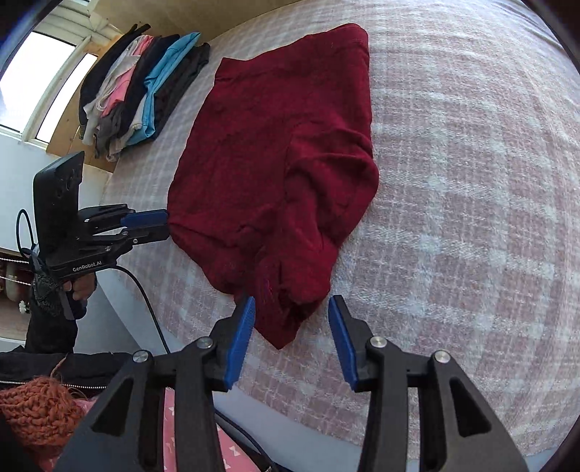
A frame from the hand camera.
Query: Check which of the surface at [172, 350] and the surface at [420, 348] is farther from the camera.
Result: The surface at [172, 350].
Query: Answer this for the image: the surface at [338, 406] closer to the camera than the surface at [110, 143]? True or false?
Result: True.
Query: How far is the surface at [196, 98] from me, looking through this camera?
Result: 291 millimeters.
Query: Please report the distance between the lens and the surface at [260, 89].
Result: 194 millimeters.
